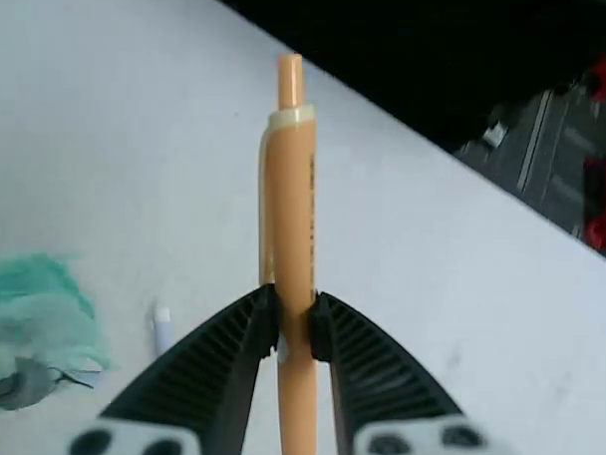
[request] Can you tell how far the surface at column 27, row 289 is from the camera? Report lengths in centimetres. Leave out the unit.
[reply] 32.9
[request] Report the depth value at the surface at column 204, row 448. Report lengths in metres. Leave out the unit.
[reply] 0.076
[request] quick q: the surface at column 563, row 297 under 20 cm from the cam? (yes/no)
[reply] no
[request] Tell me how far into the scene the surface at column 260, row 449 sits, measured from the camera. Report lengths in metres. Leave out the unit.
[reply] 0.343
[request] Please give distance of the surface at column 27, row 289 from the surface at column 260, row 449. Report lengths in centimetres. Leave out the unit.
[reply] 20.8
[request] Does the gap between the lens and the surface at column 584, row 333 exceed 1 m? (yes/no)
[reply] no
